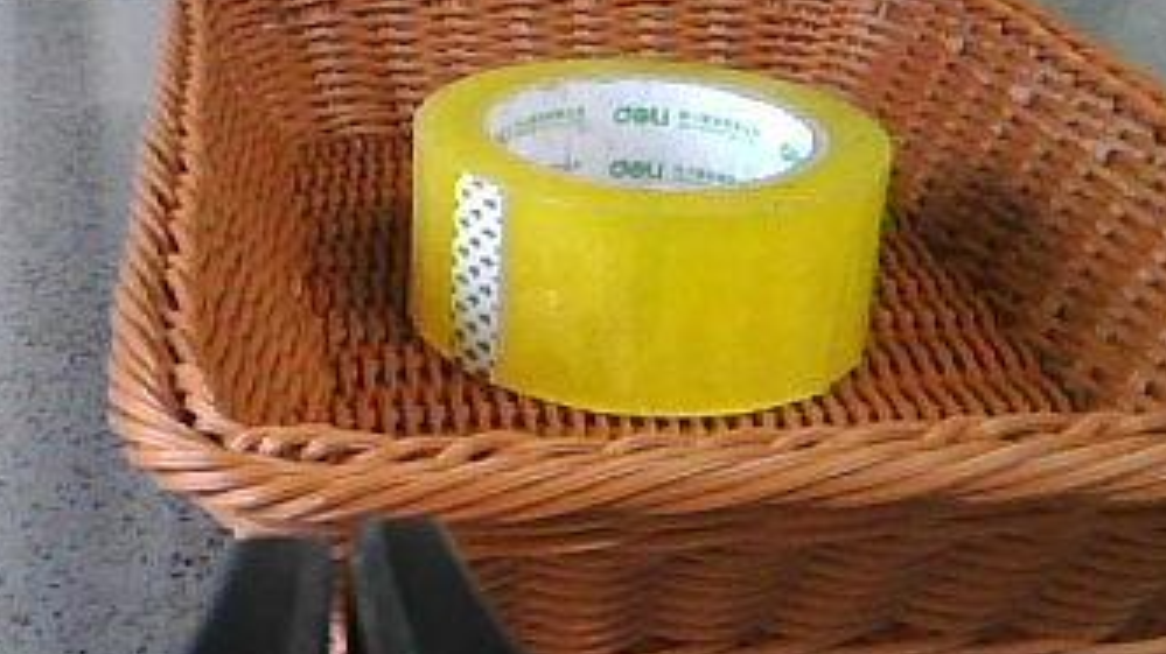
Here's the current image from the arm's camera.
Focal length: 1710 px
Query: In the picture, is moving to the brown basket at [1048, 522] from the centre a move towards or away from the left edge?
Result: away from
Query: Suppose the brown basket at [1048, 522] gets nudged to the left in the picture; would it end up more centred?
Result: yes
